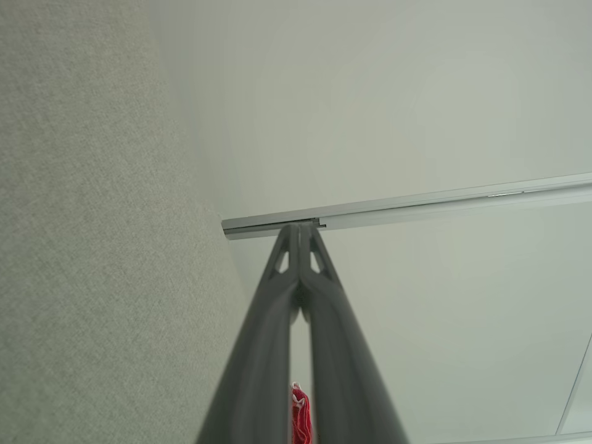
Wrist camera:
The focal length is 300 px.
* **point [354, 58] z distance from camera:** 58.9 cm
* **point [418, 250] depth from viewpoint:** 77.1 cm
* **proximity winner point [86, 29] vs point [508, 284]:** point [86, 29]
* **point [140, 30] camera distance:** 30.0 cm
* **camera range to point [209, 328]:** 34.9 cm
* **distance from point [475, 211] to point [418, 250]:** 16.5 cm
* **sensor-to-point [475, 211] distance:** 70.6 cm
